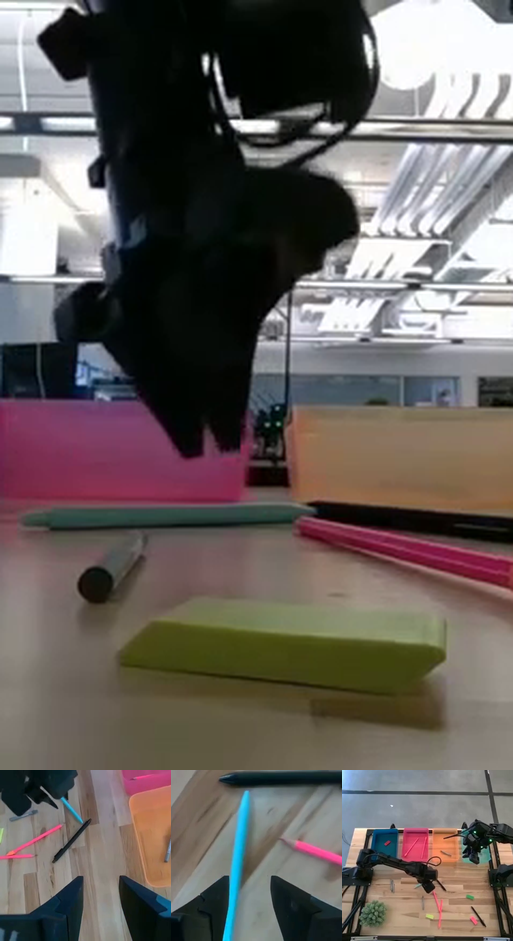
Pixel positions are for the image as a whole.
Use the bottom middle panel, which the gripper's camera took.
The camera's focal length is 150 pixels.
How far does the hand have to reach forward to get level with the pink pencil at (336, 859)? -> 3.5 centimeters
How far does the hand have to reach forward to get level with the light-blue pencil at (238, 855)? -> 2.8 centimeters
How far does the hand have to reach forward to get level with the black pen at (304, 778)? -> 4.3 centimeters
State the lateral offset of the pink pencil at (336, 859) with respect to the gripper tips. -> right 8.0 centimeters
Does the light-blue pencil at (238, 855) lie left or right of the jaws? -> left
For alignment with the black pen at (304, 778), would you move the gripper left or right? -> right
